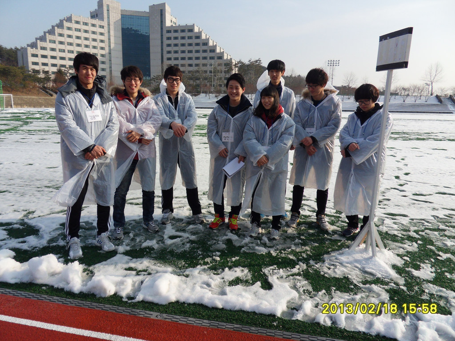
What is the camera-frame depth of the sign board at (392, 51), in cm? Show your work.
Edge pixels: (395, 31), (395, 69)
True size across the view ≈ 32.6 cm
Size in pixels = 69 - 31 = 38 px
Focal length ≈ 320 px
Distance from the camera = focal length · true size / size in pixels = 320 · 32.6 / 38 = 274.5 cm
